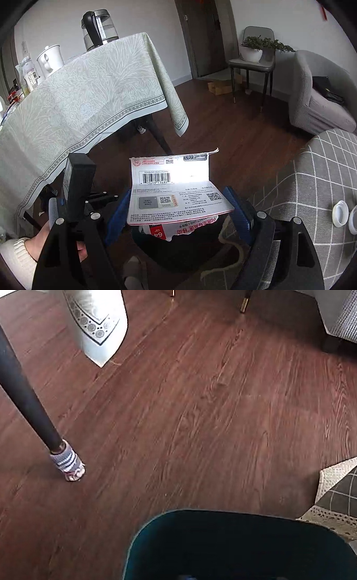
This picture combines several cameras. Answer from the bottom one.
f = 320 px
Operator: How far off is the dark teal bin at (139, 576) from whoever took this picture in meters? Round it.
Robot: Close to 0.28 metres.
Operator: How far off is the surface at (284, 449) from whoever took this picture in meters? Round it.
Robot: Close to 0.73 metres.
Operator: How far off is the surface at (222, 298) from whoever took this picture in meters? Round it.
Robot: Close to 1.29 metres.
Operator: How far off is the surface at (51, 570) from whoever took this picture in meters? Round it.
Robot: Close to 0.51 metres.
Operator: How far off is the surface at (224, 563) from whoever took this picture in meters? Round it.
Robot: Close to 0.36 metres.
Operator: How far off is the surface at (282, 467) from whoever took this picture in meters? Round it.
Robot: Close to 0.69 metres.
